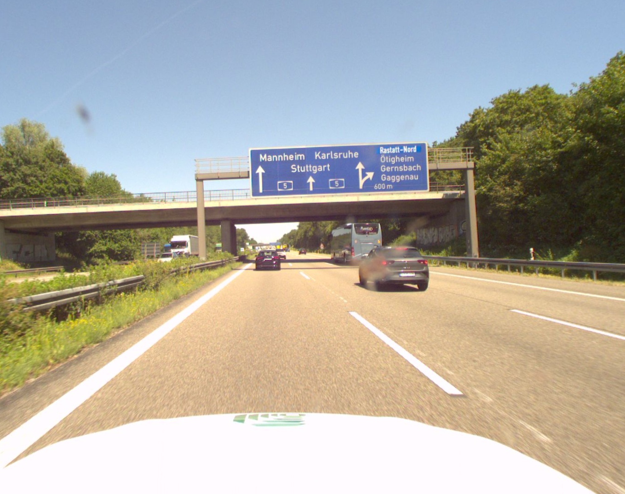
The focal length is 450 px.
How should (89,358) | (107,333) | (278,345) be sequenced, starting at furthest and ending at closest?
(107,333), (278,345), (89,358)

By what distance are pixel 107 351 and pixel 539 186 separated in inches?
1269

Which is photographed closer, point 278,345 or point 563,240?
point 278,345

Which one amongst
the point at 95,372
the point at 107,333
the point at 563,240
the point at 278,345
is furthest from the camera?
the point at 563,240

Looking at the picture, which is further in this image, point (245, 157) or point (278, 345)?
point (245, 157)

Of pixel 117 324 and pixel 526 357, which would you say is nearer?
pixel 526 357

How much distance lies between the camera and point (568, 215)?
27544 millimetres

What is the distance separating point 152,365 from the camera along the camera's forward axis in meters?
5.73

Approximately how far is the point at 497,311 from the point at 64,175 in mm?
65019

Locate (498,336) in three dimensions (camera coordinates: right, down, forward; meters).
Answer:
(3.04, 1.47, 7.88)

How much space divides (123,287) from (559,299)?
11946 mm

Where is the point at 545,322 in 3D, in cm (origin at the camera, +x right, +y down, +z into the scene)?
(439, 144, 917)

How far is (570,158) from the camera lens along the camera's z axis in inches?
1094

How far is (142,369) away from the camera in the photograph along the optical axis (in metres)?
5.46

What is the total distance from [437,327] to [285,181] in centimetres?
2395

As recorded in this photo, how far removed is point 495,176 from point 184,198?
2876 centimetres

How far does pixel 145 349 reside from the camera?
6.68m

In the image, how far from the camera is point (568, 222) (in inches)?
1099

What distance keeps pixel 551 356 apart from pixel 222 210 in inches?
1721

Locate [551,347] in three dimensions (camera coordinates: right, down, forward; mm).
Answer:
(3448, 1452, 7014)

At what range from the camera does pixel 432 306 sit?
11.7m

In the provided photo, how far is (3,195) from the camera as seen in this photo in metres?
55.9

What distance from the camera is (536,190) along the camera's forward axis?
1250 inches
